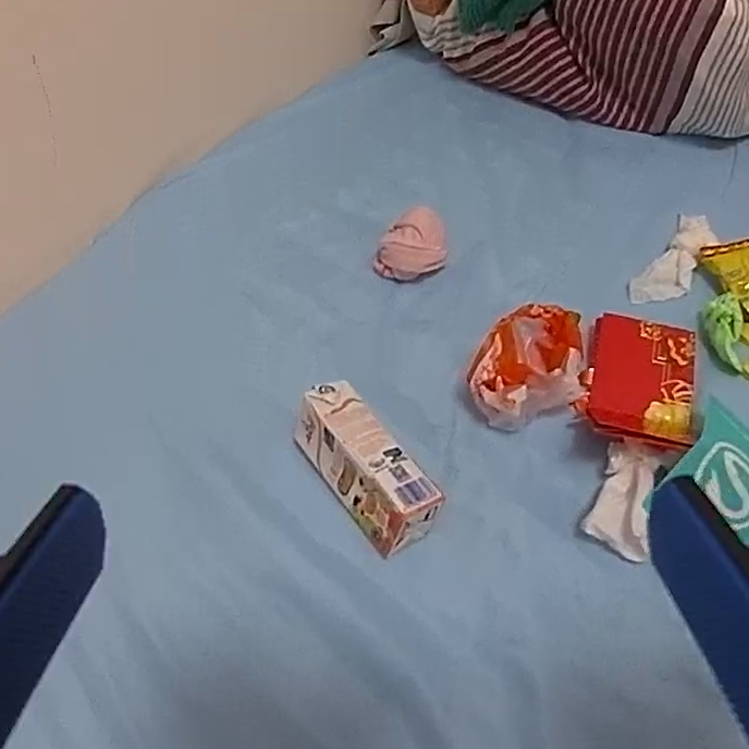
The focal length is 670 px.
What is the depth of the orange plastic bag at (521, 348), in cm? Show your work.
Real size ~ 7.7 cm
Edges: (506, 314), (549, 410)
Apparent size = sqrt((549 - 506)**2 + (410 - 314)**2) = 105 px
Depth = focal length * real size / apparent size = 670 * 7.7 / 105 = 49.1 cm
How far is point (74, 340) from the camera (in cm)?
61.1
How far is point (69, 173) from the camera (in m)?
0.671
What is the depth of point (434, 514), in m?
0.428
